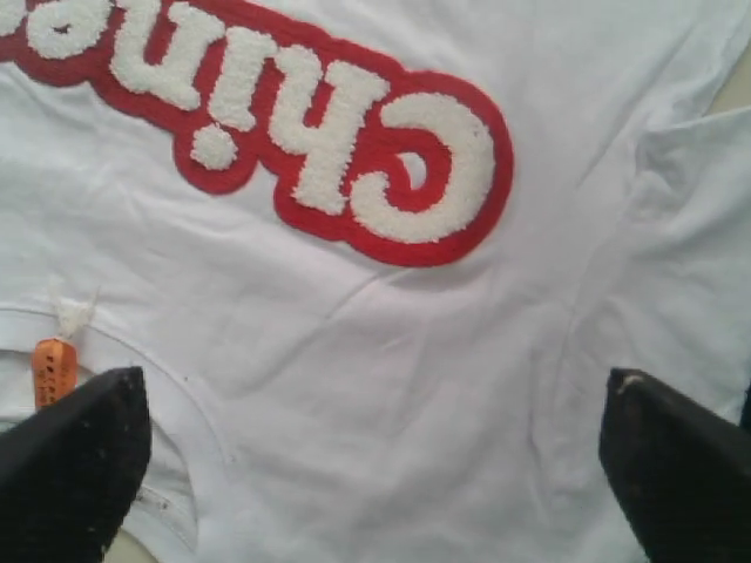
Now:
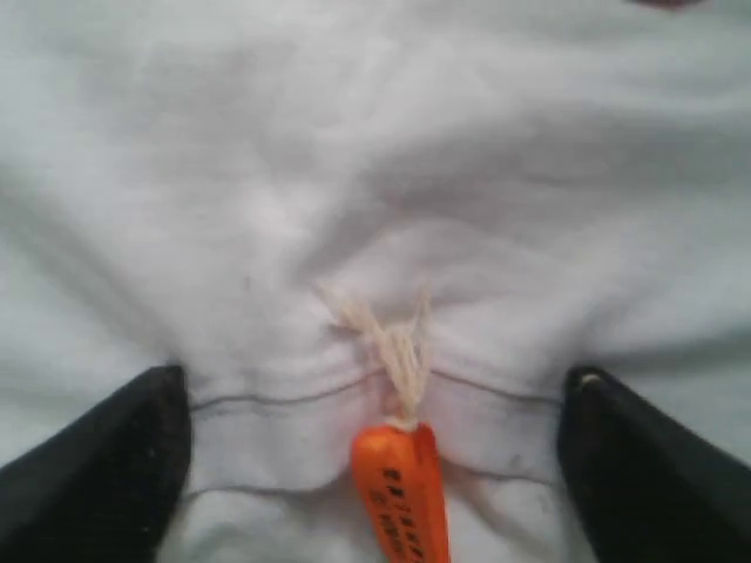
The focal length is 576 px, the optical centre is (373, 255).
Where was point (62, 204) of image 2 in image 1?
out of view
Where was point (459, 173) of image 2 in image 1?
[119, 238]
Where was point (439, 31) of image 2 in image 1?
[118, 183]
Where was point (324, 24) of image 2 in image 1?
[75, 173]
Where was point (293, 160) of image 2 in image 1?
[54, 221]
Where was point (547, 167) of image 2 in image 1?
[155, 243]
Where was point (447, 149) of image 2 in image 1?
[116, 228]
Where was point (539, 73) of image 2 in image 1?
[155, 205]
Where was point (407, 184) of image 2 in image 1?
[98, 239]
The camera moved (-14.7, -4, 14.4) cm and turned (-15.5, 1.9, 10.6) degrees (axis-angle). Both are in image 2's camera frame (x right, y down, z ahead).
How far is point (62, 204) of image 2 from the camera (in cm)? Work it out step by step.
Same point in image 1: out of view, so can't triangulate
Depth: about 10.9 cm
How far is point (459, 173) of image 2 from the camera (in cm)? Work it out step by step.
Same point in image 1: (119, 238)
Lens distortion: small
With the camera's turn undone = (119, 238) rotated by (15.5, -1.9, -10.6) degrees = (73, 129)
Parallax in x = 73 - 459 = -386 px
Pixels from centre = 73 - 373 = -300 px
Depth = (focal length * move right - pixels from centre * move ahead) / parallax = (576 * (-14.7) - (-300) * 14.4) / (-386) = (-8467.2 - (-4320)) / (-386) = -4147.2 / (-386) = 10.7 cm
